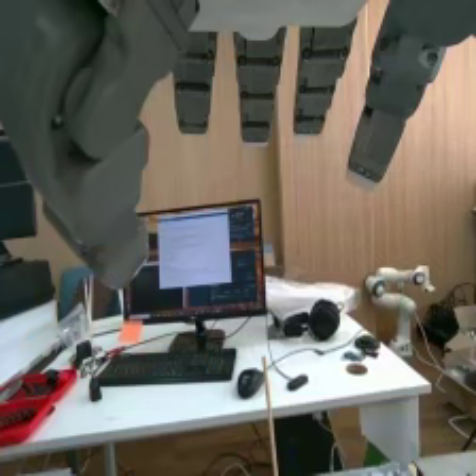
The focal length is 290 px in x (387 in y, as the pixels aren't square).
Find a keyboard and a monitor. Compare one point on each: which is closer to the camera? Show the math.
Keyboard: pixel (188, 368), depth: about 89.4 cm
Monitor: pixel (205, 264), depth: about 106.7 cm
Depths: 89.4 < 106.7
Closer: keyboard
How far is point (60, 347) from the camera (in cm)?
127.8
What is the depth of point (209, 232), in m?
1.073
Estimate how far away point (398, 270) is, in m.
2.480
